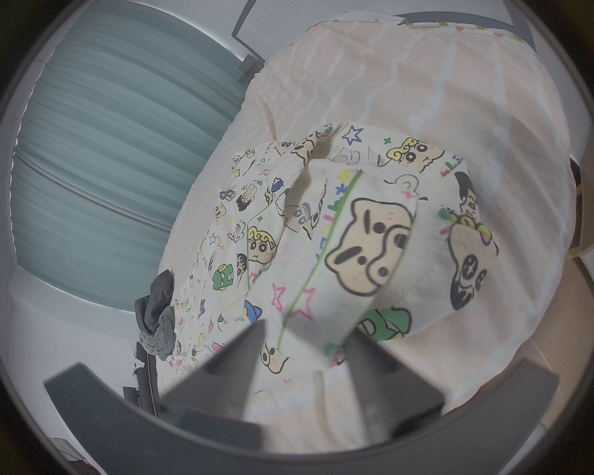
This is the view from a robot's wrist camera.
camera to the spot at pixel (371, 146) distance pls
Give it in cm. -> 13.8 cm
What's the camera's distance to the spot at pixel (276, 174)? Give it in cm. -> 18.8 cm
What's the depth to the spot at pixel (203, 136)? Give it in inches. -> 45.1 in
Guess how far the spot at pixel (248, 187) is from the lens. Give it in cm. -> 27.8 cm
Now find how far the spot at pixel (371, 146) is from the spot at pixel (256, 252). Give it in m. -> 0.163 m
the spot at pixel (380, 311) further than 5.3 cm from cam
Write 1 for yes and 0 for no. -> 1
